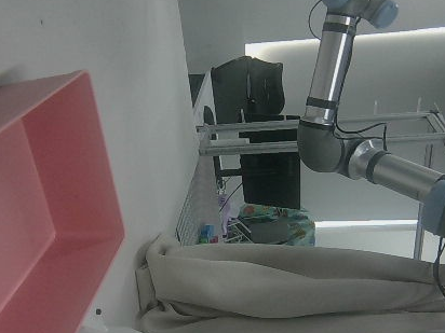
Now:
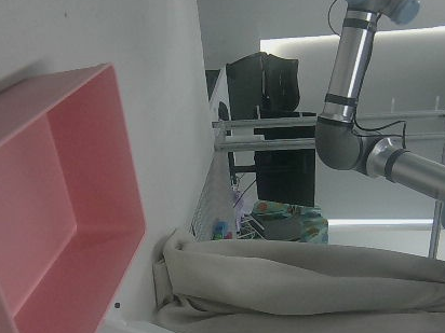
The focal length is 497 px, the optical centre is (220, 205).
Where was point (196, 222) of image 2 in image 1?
[180, 227]
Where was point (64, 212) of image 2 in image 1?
[41, 220]
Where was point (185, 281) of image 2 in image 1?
[168, 286]
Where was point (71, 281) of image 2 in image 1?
[49, 289]
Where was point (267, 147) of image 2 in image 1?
[251, 150]
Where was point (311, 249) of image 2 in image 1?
[294, 252]
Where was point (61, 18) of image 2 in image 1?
[36, 25]
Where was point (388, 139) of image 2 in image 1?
[369, 141]
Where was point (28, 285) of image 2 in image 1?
[5, 293]
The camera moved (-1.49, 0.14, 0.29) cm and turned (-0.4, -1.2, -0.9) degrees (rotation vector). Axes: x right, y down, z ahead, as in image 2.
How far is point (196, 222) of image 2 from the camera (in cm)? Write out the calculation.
In image 1: (180, 227)
Lens distortion: small
With the camera's turn undone = (180, 227) rotated by (0.4, 1.2, 0.9) degrees = (190, 223)
Parallax in x = 190 − 196 = -6 px, too small to triangulate
Depth ≈ 151.4 cm
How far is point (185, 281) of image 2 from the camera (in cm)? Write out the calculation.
In image 1: (168, 286)
Lens distortion: small
With the camera's turn undone = (168, 286) rotated by (0.4, 1.2, 0.9) degrees = (177, 282)
Parallax in x = 177 − 185 = -8 px, too small to triangulate
Depth ≈ 104.1 cm
